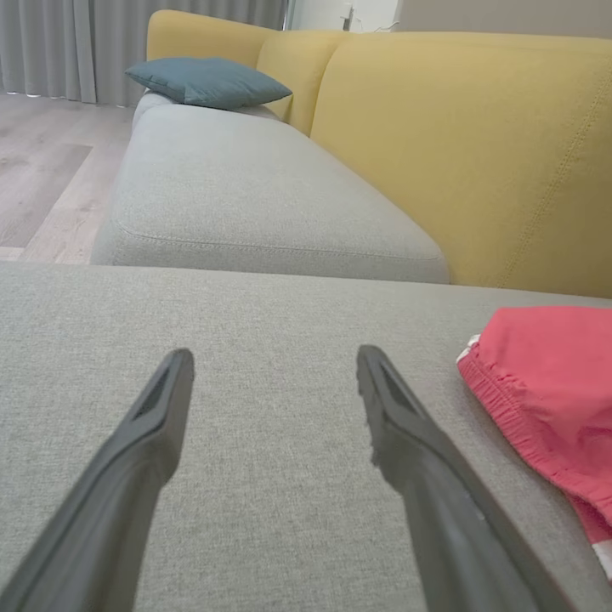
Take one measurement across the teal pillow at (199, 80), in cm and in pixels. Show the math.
Physical size ≈ 65.2 cm
Endpoints: (127, 70), (291, 93)
Size in the image = √((291 − 127)² + (93 − 70)²) = 166 px
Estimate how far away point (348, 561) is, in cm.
18.6
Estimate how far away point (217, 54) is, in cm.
241.8
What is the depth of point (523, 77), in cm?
61.7
